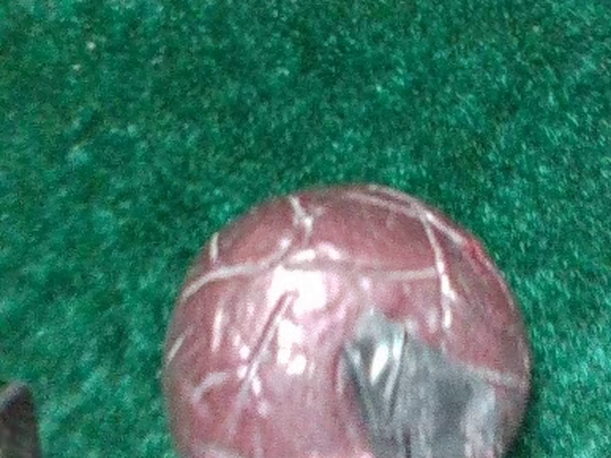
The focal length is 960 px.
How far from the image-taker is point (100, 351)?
0.637ft

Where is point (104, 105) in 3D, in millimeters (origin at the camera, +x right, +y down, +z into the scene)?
(-39, -24, 192)

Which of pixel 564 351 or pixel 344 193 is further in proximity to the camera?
pixel 564 351

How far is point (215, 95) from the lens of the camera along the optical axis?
192mm

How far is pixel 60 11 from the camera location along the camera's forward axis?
0.191 m

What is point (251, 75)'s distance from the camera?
0.191 metres

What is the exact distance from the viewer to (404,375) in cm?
13.9

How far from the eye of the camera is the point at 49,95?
19.2cm

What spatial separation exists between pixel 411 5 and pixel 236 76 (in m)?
0.038

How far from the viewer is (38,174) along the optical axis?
19.3 cm

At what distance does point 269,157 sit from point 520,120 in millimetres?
51

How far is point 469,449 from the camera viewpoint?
0.143 metres

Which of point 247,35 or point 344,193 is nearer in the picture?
point 344,193

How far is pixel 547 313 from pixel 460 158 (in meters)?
0.036

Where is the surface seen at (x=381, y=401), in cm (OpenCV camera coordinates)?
(1.1, 2.5, 13.9)

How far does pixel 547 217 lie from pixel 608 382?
3.6 centimetres

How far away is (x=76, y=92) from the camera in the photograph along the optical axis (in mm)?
192

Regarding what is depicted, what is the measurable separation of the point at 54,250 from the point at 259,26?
0.196 ft

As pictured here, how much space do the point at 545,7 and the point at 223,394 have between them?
103mm

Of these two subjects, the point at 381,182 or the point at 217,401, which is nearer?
the point at 217,401

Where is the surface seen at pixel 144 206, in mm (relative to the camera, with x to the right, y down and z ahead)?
(-32, -5, 193)
